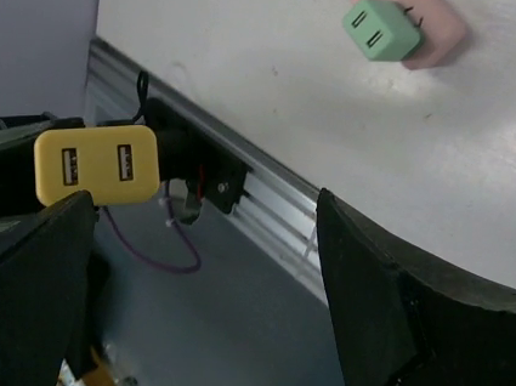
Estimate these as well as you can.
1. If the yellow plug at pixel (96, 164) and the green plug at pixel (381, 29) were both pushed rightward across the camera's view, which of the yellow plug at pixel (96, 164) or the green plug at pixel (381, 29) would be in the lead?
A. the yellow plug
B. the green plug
B
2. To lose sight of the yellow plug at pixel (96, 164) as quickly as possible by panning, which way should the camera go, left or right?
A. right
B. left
A
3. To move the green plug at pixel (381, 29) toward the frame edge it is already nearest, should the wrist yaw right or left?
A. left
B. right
A
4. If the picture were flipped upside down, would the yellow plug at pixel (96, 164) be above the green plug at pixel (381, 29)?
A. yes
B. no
A
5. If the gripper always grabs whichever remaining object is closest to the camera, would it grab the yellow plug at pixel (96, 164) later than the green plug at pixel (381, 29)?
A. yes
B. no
B
